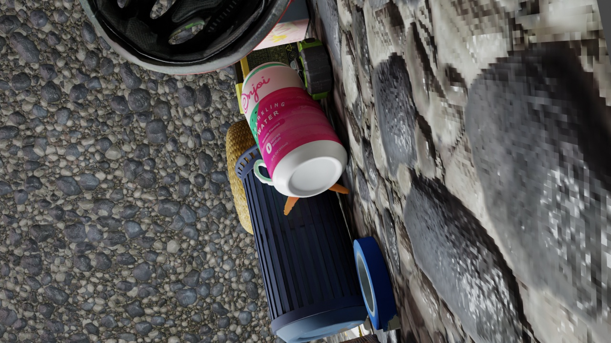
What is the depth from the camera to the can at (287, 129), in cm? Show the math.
Opposite edges: (249, 72), (318, 194)
True span across the line of sight ≈ 16.8 cm
Apparent span = sqrt((318 - 249)^2 + (194 - 72)^2) = 140 px
Focal length ≈ 440 px
Distance = focal length * true span / apparent span = 440 * 16.8 / 140 = 52.8 cm
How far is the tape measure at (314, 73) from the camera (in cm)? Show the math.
Opposite edges: (310, 37), (322, 98)
True span across the line of sight ≈ 7.0 cm
Apparent span = sqrt((322 - 310)^2 + (98 - 37)^2) = 62 px
Distance = focal length * true span / apparent span = 440 * 7.0 / 62 = 49.7 cm
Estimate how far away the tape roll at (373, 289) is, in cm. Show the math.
Opposite edges: (364, 237), (386, 331)
True span across the line of sight ≈ 9.8 cm
Apparent span = sqrt((386 - 364)^2 + (331 - 237)^2) = 97 px
Distance = focal length * true span / apparent span = 440 * 9.8 / 97 = 44.5 cm
